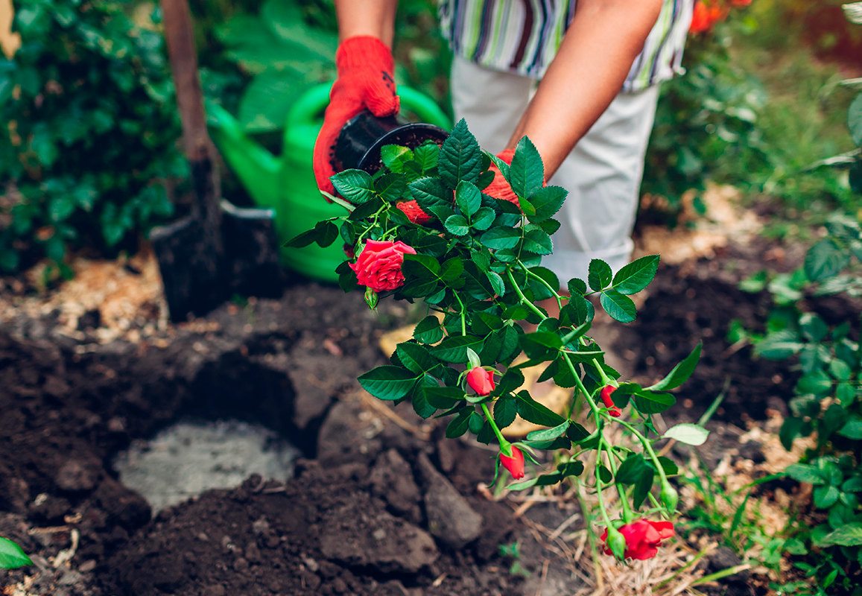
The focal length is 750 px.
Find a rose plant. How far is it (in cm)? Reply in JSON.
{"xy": [489, 316], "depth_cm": 65.0}
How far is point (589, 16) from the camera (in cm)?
79.3
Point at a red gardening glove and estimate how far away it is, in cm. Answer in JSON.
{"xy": [355, 96], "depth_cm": 87.1}
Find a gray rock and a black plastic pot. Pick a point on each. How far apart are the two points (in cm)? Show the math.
Gray rock: pixel (448, 509), depth: about 98.5 cm
Black plastic pot: pixel (376, 136), depth: about 82.1 cm
Offset in the image plane: about 46.3 cm
Depth offset = 98.5 - 82.1 = 16.4 cm
Total distance = sqrt(offset in the image plane^2 + depth offset^2) = sqrt(46.3^2 + 16.4^2) = 49.1 cm
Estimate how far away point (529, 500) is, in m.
1.064
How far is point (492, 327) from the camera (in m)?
0.656
